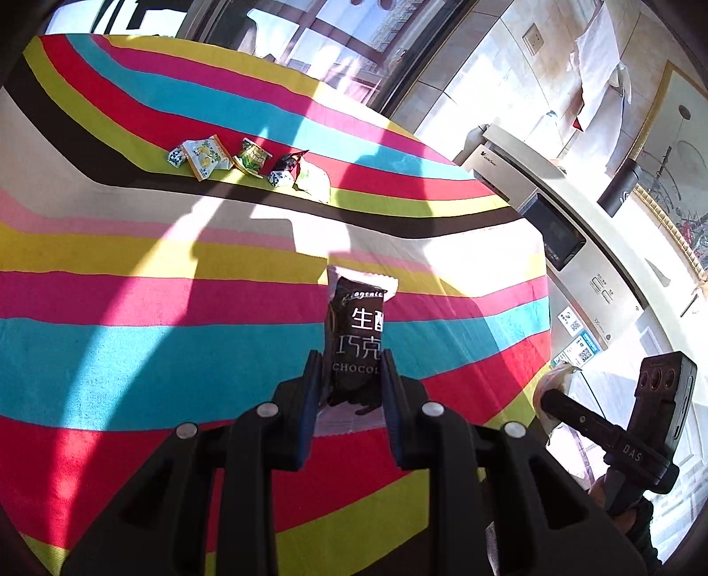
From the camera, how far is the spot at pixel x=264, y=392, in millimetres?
153 millimetres

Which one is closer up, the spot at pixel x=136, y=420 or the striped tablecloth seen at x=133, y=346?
the spot at pixel x=136, y=420

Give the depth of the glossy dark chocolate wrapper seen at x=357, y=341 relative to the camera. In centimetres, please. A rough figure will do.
12 centimetres

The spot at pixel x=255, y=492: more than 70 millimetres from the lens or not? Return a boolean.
false

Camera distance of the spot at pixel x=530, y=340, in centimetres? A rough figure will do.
45 centimetres

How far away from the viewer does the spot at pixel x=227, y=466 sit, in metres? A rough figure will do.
0.05 metres

